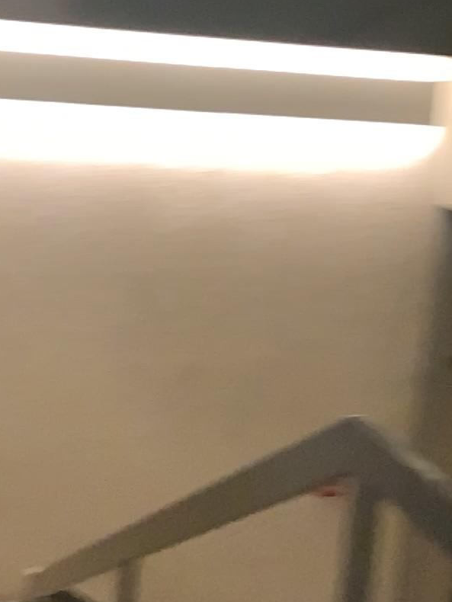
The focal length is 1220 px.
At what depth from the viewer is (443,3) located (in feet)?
13.8

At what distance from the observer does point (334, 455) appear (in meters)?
2.06

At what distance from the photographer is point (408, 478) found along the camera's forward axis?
1.84 m

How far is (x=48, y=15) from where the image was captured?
3838mm
